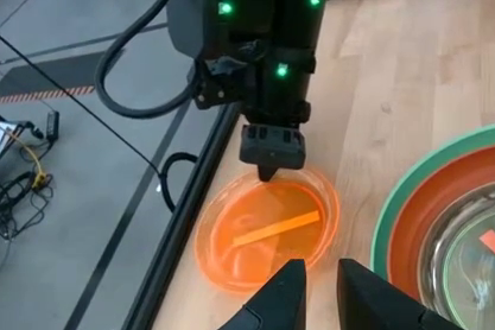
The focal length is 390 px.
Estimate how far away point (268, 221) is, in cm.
41.2
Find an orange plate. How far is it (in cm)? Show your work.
Location: (267, 224)
Edge pixels: (196, 255), (336, 196)
Apparent size = sqrt((336 - 196)^2 + (255 - 196)^2) = 152 px
True size: about 16.1 cm
Distance from the camera = focal length * true size / apparent size = 390 * 16.1 / 152 = 41.3 cm
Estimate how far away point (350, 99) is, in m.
0.481
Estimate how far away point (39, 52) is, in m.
3.711
